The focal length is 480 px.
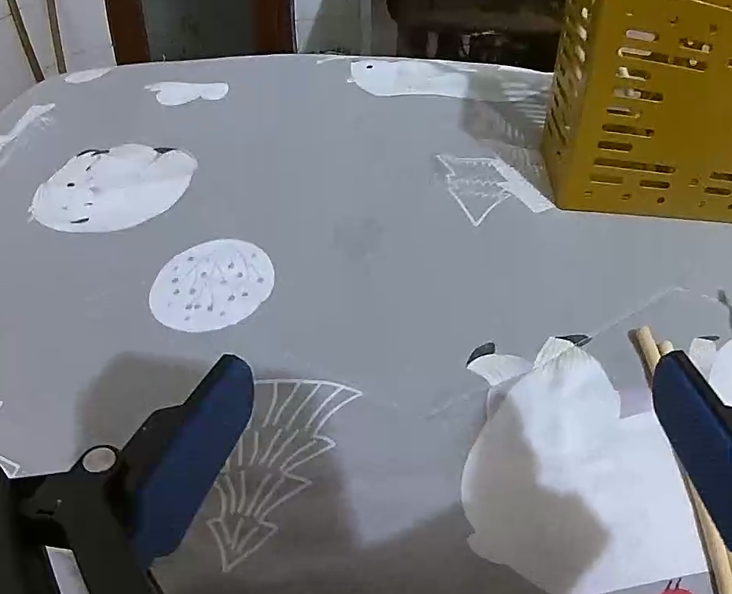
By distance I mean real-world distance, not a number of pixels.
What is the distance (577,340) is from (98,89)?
0.435 m

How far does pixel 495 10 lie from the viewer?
875 millimetres

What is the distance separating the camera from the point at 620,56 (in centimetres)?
18.1

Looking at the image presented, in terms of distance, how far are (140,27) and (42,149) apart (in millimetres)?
1366

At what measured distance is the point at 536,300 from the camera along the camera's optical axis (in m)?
0.205

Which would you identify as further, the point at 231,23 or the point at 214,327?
the point at 231,23

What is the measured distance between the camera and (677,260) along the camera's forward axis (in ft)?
0.707

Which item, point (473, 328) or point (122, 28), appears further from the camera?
point (122, 28)

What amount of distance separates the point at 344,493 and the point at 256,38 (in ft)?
5.090

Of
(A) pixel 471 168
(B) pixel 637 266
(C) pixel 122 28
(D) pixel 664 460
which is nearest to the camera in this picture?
(D) pixel 664 460

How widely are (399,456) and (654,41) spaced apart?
0.209m

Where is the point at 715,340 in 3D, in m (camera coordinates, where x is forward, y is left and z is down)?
(0.178, -0.155, 0.026)

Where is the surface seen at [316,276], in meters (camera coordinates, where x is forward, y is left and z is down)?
(0.221, 0.023, -0.009)

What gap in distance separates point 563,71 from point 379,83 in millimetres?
153

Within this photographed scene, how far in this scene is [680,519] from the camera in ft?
0.428

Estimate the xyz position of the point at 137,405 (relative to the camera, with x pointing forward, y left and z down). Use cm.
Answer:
(17.6, 9.2, 4.5)

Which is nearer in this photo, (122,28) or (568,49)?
(568,49)

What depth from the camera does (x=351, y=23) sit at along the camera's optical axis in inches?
52.82

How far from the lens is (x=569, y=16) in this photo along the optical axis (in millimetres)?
221

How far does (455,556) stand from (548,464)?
4.7 cm

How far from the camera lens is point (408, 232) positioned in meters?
0.238

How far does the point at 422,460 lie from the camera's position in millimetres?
159

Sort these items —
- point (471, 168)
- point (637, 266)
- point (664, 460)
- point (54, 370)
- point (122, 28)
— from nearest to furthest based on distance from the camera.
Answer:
point (664, 460) < point (54, 370) < point (637, 266) < point (471, 168) < point (122, 28)
